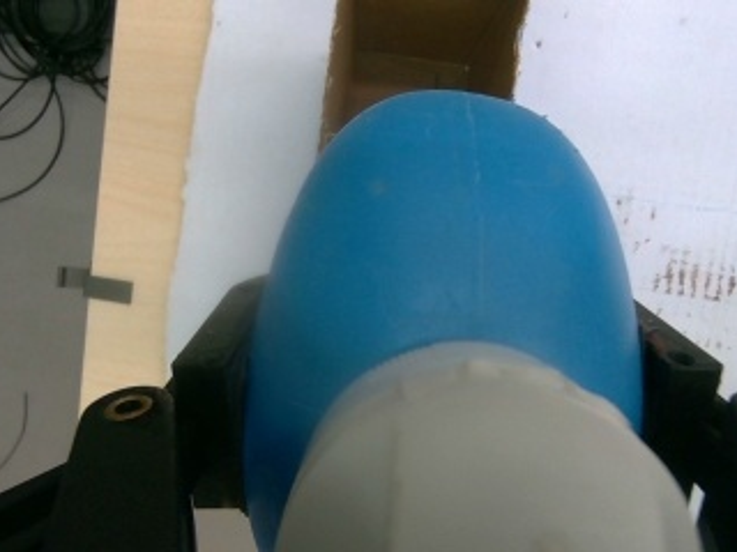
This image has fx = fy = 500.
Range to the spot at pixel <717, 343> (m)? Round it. 0.44 m
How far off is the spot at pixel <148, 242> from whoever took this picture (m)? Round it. 0.46 m
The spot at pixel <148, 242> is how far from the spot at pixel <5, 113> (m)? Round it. 0.94 m
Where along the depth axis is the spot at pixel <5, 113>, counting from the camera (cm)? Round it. 110 cm
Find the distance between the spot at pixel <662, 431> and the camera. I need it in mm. 75 mm
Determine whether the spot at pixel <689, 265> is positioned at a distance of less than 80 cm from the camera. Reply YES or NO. YES
